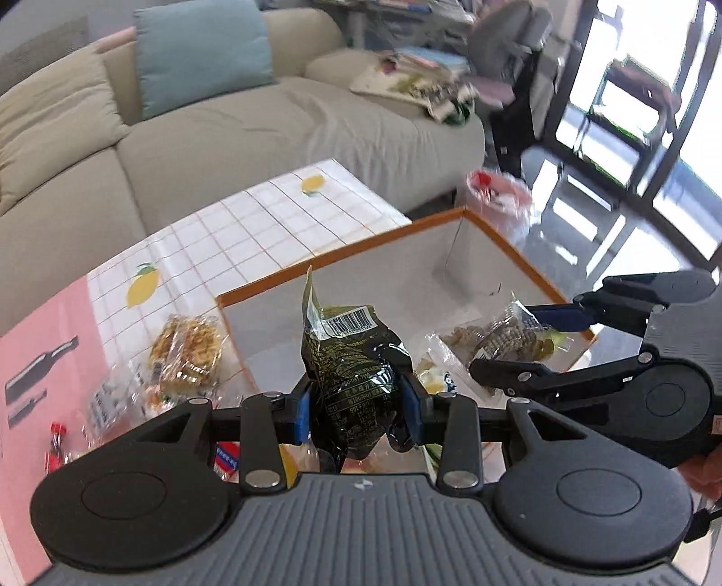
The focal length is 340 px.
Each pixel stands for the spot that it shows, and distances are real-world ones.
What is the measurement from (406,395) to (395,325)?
0.278 metres

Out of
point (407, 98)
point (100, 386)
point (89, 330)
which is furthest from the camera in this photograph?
point (407, 98)

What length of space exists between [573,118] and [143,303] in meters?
2.331

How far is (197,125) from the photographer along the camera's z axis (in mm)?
686

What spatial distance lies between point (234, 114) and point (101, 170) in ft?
1.202

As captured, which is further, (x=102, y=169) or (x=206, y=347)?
(x=102, y=169)

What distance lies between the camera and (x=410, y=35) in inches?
42.64

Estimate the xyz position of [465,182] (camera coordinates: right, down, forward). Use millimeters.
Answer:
(312, -359, 934)

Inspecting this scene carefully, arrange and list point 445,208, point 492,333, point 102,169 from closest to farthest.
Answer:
1. point 492,333
2. point 102,169
3. point 445,208

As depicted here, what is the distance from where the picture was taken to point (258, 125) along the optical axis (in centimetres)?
68.1

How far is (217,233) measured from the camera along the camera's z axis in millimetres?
476

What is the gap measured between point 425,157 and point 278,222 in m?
0.537

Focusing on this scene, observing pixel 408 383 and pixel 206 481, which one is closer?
pixel 206 481

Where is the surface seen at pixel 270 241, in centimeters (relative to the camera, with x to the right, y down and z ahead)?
(-13.3, -8.8, 47.1)

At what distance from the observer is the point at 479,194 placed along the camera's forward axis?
2.935 ft

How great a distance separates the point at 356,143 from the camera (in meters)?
0.718

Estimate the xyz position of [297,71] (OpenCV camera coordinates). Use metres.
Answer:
(-0.253, -0.895, 1.064)

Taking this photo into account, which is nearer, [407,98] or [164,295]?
[164,295]

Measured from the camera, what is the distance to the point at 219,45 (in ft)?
2.454

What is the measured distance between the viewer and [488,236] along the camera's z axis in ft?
1.197

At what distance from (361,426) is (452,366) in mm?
91

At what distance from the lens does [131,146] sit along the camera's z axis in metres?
0.640

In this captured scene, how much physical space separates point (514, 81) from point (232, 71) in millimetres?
998
